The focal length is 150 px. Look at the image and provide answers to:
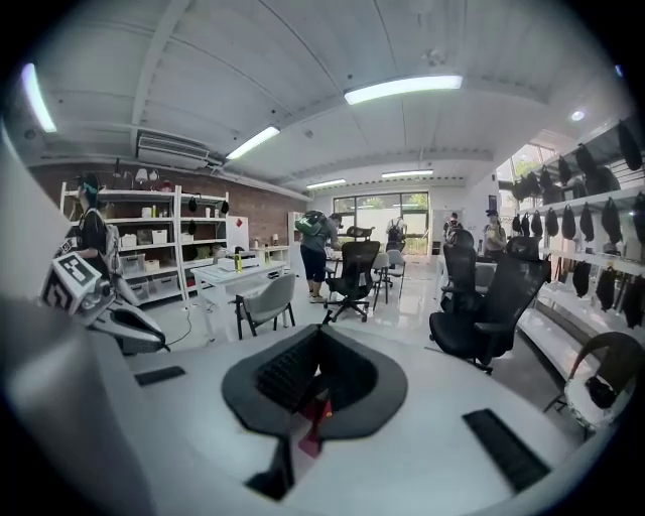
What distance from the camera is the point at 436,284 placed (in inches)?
86.74

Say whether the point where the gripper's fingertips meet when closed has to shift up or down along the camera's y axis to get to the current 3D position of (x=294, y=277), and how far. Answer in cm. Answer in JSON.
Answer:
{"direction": "down", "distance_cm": 15.4}

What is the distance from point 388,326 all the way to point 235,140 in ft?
12.694

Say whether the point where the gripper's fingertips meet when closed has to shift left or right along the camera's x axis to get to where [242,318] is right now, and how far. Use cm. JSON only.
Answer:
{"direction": "left", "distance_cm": 65.7}

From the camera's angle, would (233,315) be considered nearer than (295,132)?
Yes

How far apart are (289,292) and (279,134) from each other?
8.791 ft

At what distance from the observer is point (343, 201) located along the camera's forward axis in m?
4.989

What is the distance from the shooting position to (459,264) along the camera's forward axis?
3.439 feet

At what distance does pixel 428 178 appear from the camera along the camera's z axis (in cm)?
367.9

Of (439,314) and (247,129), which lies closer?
(439,314)

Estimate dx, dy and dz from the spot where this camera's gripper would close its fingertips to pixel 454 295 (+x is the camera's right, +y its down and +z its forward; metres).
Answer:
(1.144, 0.324, 0.929)

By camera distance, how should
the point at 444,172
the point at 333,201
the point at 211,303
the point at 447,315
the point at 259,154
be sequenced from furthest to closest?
the point at 333,201 > the point at 444,172 > the point at 259,154 > the point at 211,303 > the point at 447,315

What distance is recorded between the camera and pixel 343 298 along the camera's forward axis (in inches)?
98.73

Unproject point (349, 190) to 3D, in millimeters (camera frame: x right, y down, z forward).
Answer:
(925, -2043, 4845)

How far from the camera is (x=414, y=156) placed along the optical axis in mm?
2634

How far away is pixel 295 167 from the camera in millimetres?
3719

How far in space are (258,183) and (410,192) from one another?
4.401 metres

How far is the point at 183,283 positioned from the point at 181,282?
0.043 meters

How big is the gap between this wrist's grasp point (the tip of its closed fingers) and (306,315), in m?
2.049

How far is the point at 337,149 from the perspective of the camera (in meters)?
2.832

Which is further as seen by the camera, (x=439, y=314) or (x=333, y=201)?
(x=333, y=201)

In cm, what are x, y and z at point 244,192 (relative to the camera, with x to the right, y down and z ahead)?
(-213.1, -163.0, 378.8)

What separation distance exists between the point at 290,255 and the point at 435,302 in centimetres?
440.4

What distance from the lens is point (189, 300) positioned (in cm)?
212.4

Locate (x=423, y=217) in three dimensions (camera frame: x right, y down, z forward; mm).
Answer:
(3024, -1029, 3951)

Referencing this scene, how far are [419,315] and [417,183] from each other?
387.7cm

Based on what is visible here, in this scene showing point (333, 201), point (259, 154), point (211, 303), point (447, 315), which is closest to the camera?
point (447, 315)
